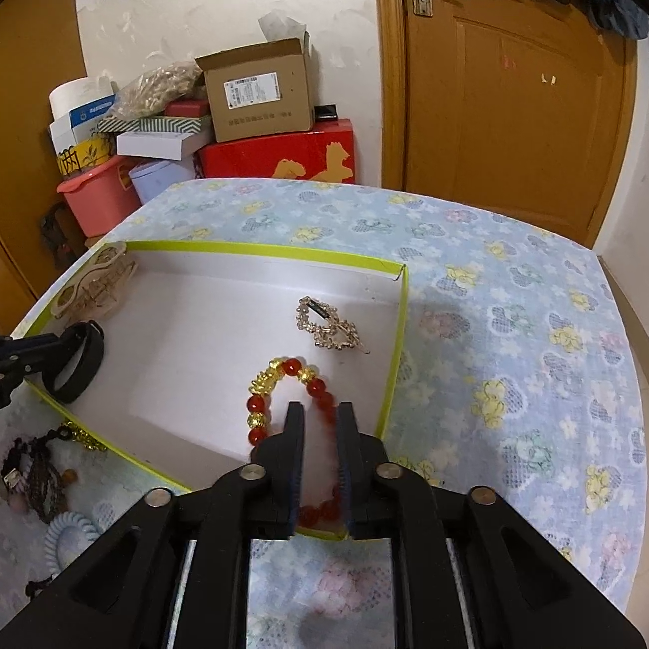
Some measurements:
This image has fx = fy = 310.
is the rhinestone hair clip @ x=332, y=327 thinner than 4 centimeters across
Reply YES or NO.
YES.
What is the depth value of the worktop @ x=519, y=300? Answer in centimeters.
About 19.1 centimeters.
